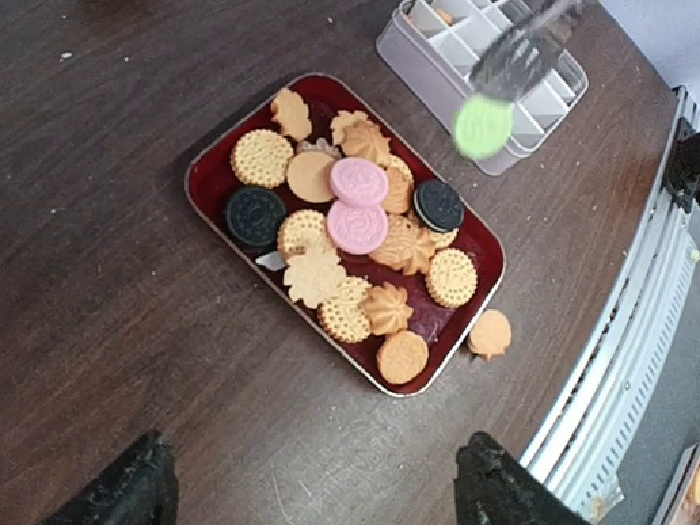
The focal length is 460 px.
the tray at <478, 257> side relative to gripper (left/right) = Right.
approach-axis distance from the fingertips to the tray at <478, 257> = 26.9 cm.
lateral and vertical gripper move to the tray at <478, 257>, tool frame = Right by 14.1 cm, down by 9.6 cm.
